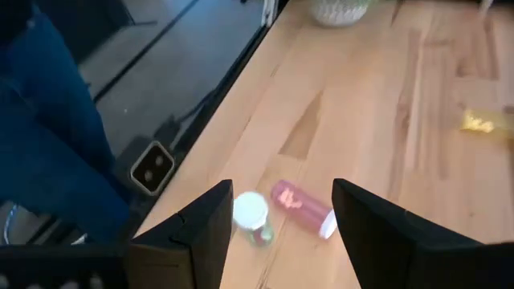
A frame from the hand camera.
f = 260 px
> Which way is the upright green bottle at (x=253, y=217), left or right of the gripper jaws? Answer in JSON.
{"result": "left"}
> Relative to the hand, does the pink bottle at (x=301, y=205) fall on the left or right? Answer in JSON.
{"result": "right"}
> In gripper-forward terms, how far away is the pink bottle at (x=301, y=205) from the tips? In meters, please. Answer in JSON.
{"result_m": 0.110}
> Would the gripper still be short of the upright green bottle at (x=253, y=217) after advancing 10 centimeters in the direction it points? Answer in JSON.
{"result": false}
